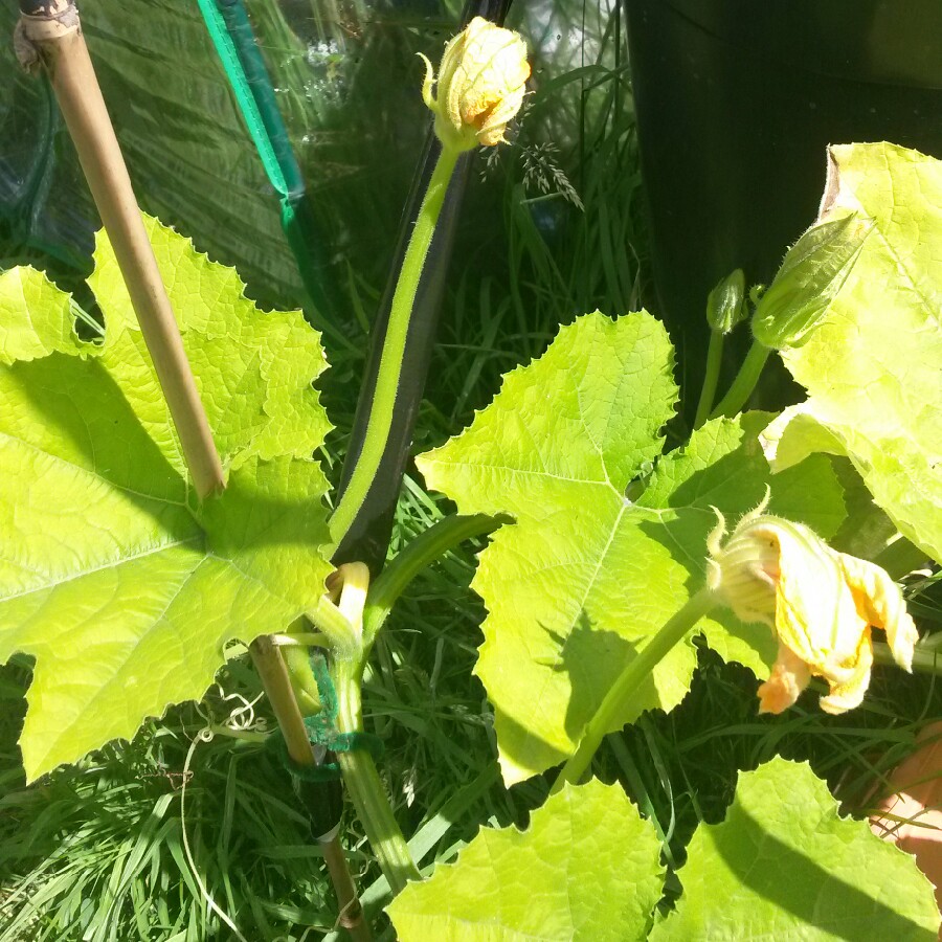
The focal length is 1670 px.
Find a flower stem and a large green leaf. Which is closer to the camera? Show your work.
Flower stem: at (393, 349), depth ≈ 67.7 cm
Large green leaf: at (603, 530), depth ≈ 78.1 cm
Comparison: 67.7 < 78.1
Closer: flower stem
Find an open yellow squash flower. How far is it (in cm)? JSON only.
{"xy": [809, 607], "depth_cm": 56.4}
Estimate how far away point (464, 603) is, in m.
1.00
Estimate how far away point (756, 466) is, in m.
0.78
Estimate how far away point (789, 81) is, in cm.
77.8
